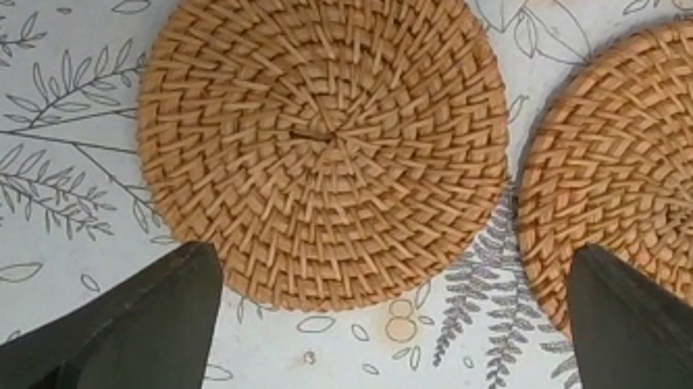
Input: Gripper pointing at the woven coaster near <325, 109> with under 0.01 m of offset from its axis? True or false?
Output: False.
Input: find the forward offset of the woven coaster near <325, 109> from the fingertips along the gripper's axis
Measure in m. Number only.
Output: 0.064
